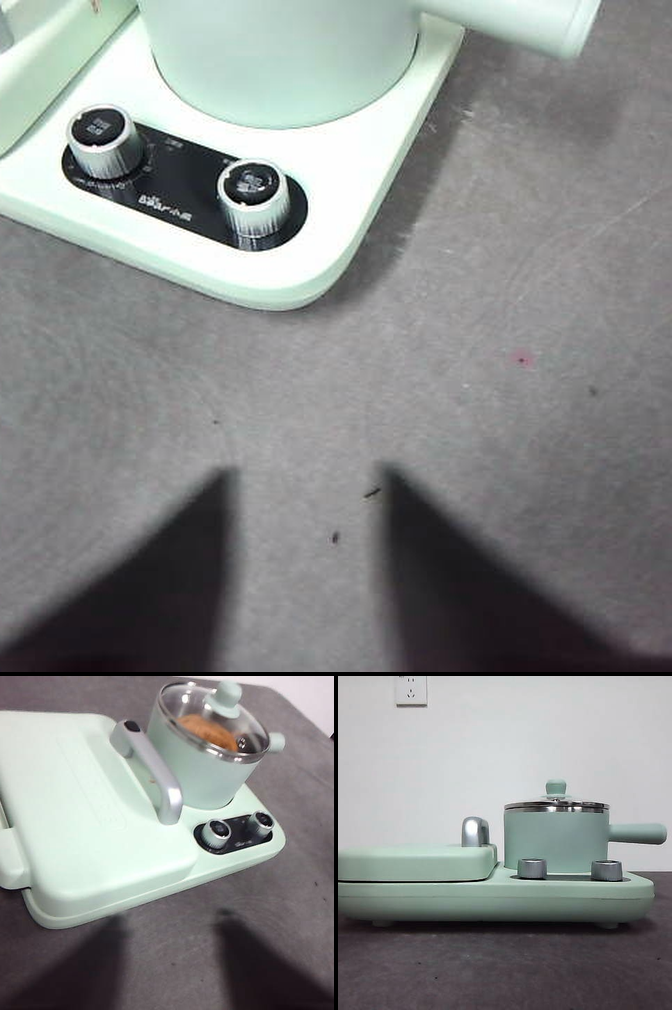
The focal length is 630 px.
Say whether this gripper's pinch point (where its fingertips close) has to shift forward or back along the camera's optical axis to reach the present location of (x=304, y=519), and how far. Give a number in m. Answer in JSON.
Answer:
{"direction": "forward", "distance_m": 0.173}

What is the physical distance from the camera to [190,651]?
0.10 meters

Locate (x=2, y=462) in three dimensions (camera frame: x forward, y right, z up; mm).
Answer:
(307, -166, -63)

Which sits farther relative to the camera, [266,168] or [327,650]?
[266,168]

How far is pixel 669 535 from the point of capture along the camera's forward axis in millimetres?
296

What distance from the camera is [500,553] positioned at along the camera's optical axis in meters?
0.29

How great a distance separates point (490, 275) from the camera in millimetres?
360

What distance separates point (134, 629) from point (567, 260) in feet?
1.11

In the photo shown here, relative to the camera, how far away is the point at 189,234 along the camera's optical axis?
0.30m

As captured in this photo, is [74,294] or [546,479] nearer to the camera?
[546,479]

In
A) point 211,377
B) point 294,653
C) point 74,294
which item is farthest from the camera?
point 74,294

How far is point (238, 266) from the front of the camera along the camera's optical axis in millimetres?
296

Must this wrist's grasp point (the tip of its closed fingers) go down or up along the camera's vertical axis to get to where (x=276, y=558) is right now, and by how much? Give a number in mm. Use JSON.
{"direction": "down", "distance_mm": 72}

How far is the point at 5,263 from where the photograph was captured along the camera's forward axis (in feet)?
1.18

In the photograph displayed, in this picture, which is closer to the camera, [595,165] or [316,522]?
[316,522]

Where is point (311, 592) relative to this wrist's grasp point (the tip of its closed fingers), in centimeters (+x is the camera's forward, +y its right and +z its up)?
(15.9, -0.6, -8.5)

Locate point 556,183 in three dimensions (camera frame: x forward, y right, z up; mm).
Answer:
(391, 133, 93)

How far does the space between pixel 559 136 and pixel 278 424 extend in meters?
0.26

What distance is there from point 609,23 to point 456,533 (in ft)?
1.54

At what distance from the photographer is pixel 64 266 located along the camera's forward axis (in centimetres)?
36.1

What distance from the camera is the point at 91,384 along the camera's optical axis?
32.7cm

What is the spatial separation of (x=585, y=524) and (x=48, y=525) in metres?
0.25

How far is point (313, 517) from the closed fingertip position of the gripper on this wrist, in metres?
0.18

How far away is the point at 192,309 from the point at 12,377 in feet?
0.33

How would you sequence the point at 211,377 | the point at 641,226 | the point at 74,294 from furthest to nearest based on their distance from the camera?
the point at 641,226, the point at 74,294, the point at 211,377

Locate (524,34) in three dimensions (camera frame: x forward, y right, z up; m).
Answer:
(0.292, 0.085, 0.137)

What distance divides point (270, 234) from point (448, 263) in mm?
114
